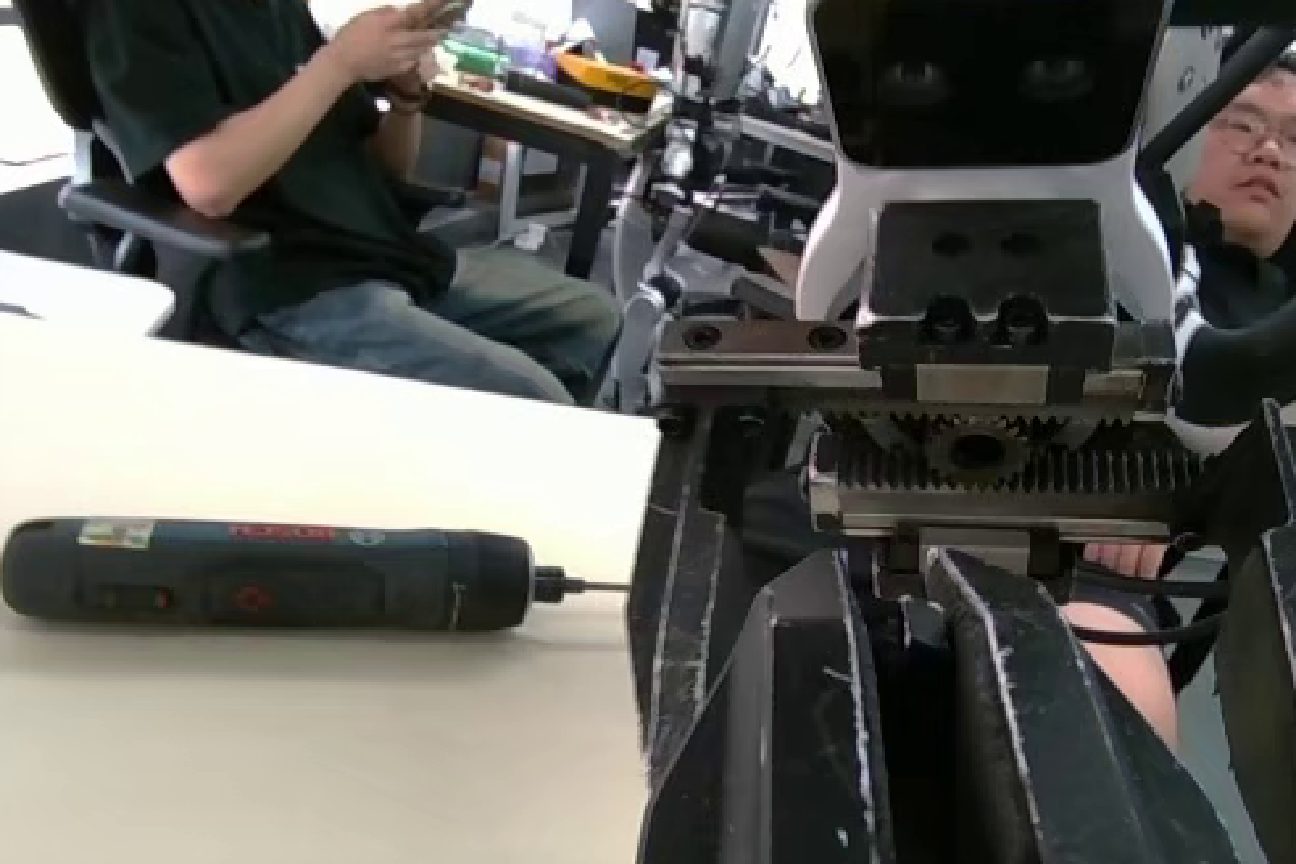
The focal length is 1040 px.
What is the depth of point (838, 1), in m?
0.113
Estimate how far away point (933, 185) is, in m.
0.141
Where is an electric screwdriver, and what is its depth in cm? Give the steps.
Location: (256, 572)
Edges: (292, 627), (295, 524)
Apparent span = √((295 - 292)² + (627 - 524)²) = 103 px
Physical span ≈ 3.8 cm
Distance = focal length × physical span / apparent span = 1040 × 3.8 / 103 = 38.4 cm
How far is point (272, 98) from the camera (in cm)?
121.2
